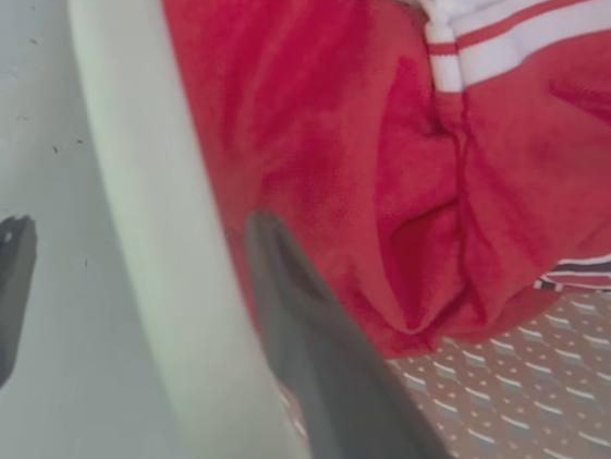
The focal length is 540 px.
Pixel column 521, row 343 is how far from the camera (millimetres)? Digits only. 235
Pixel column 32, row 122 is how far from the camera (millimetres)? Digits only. 197
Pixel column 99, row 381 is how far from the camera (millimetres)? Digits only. 231
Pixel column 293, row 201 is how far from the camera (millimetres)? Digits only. 171
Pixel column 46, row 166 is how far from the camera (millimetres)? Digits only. 203
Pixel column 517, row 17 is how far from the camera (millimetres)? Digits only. 174
